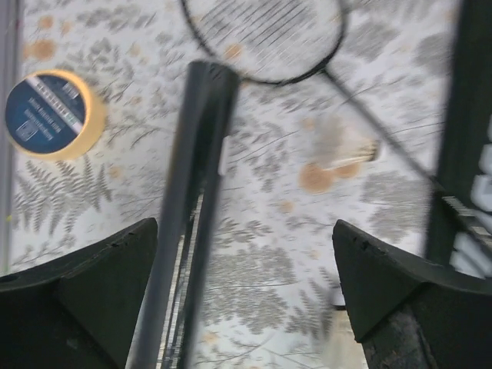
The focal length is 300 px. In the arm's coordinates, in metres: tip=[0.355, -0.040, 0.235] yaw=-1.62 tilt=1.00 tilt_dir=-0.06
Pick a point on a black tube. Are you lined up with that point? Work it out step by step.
Black tube: pixel (212, 84)
Going straight down, the gripper lands at: (243, 226)
Error right in the picture ≈ -0.035 m
Error up in the picture ≈ 0.152 m
Picture right, in the arm's axes = (cos(yaw), sin(yaw)) = (cos(-1.62), sin(-1.62)) = (-0.049, -0.999)
Picture up, in the arm's axes = (-sin(yaw), cos(yaw)) = (0.999, -0.049)
Move = error right * picture right + error up * picture up = -0.035 * (-0.049, -0.999) + 0.152 * (0.999, -0.049) = (0.154, 0.028) m
Goal = tip + move = (0.355, -0.040) + (0.154, 0.028) = (0.509, -0.012) m
Length of the move = sqrt(0.154^2 + 0.028^2) = 0.157 m
Lined up (within 0.02 m)? 0.157 >= 0.02, so no
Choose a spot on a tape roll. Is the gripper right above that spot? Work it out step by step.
Tape roll: pixel (55, 117)
Going straight down, the gripper lands at: (243, 226)
Error right in the picture ≈ -0.217 m
Error up in the picture ≈ 0.123 m
Picture right, in the arm's axes = (cos(yaw), sin(yaw)) = (cos(-1.62), sin(-1.62)) = (-0.049, -0.999)
Picture up, in the arm's axes = (-sin(yaw), cos(yaw)) = (0.999, -0.049)
Move = error right * picture right + error up * picture up = -0.217 * (-0.049, -0.999) + 0.123 * (0.999, -0.049) = (0.134, 0.211) m
Goal = tip + move = (0.355, -0.040) + (0.134, 0.211) = (0.489, 0.171) m
Length of the move = sqrt(0.134^2 + 0.211^2) = 0.250 m
Lined up (within 0.02 m)? 0.250 >= 0.02, so no
